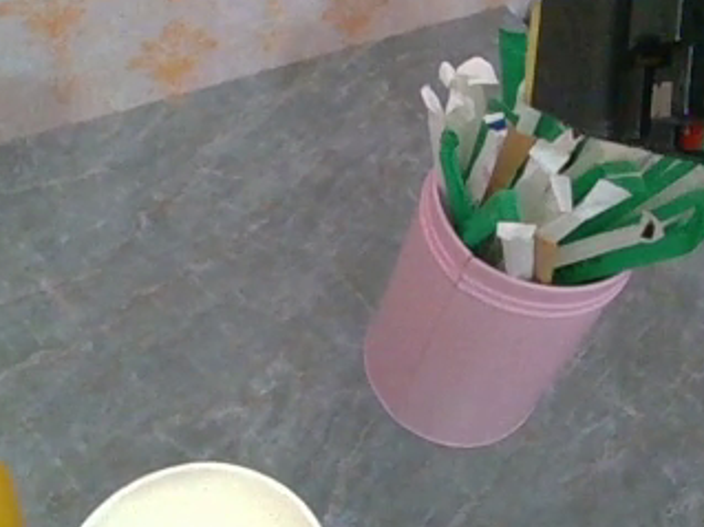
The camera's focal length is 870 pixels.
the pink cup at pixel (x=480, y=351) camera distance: 41 centimeters.
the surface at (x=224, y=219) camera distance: 54 centimeters.
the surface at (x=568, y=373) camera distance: 52 centimeters.
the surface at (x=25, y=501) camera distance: 43 centimeters.
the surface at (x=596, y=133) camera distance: 23 centimeters.
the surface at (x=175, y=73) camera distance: 58 centimeters.
